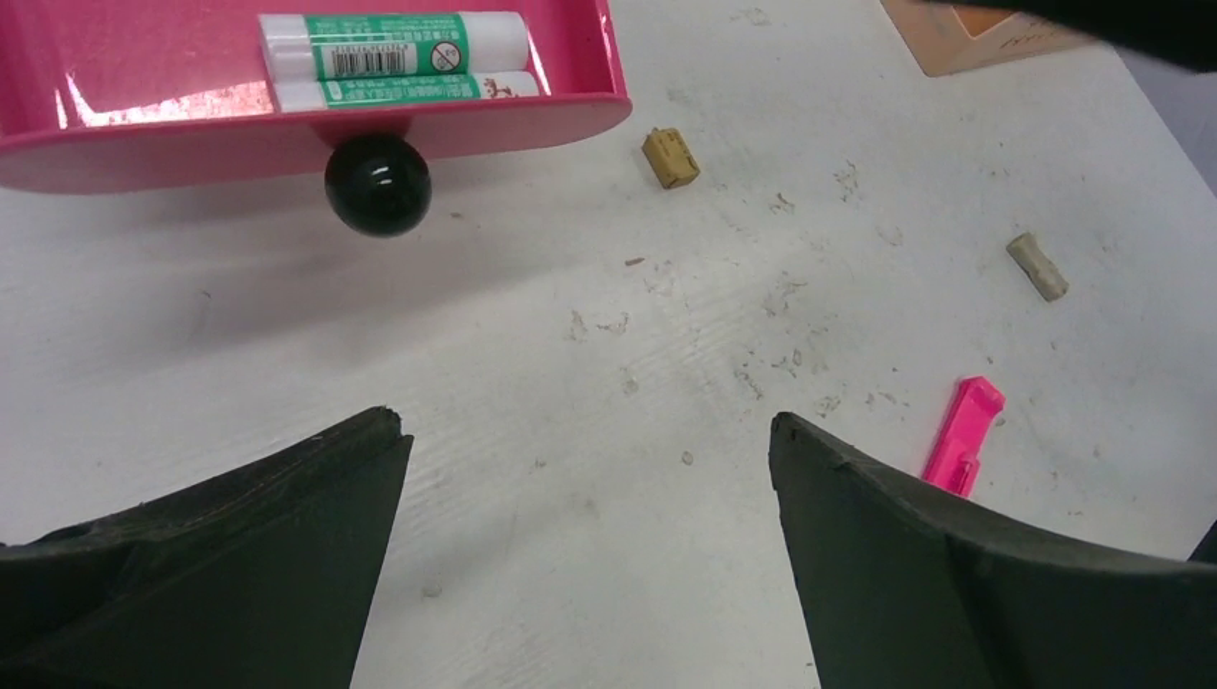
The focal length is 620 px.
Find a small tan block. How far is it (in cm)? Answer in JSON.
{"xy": [665, 150], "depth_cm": 36.2}
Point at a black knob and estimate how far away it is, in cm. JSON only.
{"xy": [378, 178], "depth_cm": 17.7}
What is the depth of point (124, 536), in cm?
7.1
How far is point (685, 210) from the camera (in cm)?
37.0
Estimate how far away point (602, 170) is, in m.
0.356
